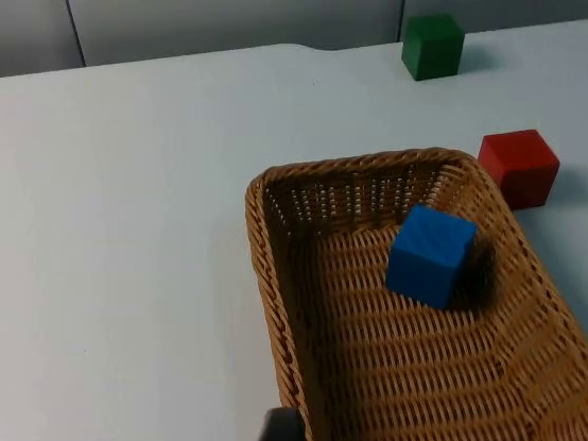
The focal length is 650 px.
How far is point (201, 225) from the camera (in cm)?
58.6
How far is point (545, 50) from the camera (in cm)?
76.8
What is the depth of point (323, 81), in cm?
73.7
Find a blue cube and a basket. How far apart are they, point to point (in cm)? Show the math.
Blue cube: pixel (434, 239), depth ≈ 47.9 cm
Basket: pixel (472, 406), depth ≈ 44.9 cm
Difference in the image plane ≈ 11.7 cm
Depth difference = 47.9 − 44.9 = 3.0 cm
Straight-line distance = √(difference in the image plane² + depth difference²) = √(11.7² + 3.0²) = 12.1 cm
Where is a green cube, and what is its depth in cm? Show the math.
Location: (434, 37)
Edges: (402, 50), (462, 44)
Size in pixels = √((462 − 402)² + (50 − 44)²) = 60 px
Physical size ≈ 6.5 cm
Depth = focal length × physical size ÷ size in pixels = 650 × 6.5 ÷ 60 = 70.4 cm
